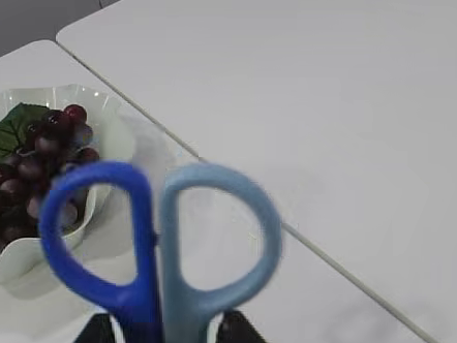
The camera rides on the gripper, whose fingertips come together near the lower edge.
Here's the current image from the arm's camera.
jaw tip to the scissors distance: 1.2 cm.
